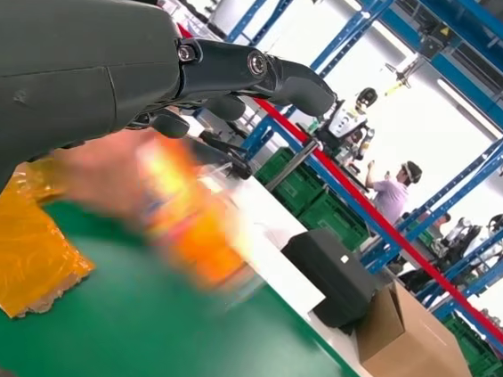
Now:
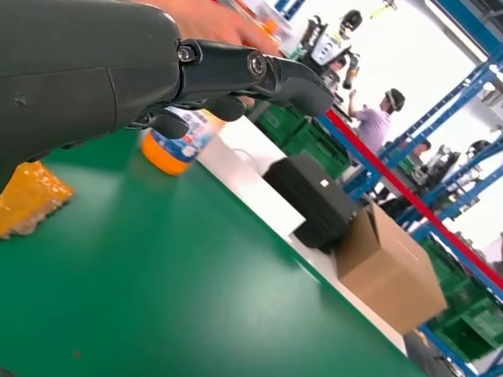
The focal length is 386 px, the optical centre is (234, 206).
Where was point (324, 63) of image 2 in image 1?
[341, 136]
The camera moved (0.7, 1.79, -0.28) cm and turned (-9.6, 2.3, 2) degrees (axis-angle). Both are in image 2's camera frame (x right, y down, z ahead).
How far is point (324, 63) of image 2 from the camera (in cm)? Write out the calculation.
In image 1: (341, 136)
Lens distortion: small
With the camera's turn undone = (341, 136) rotated by (9.6, -2.3, -2) degrees = (325, 64)
Parallax in x = 325 - 324 = 1 px, too small to triangulate
Depth ≈ 391.5 cm
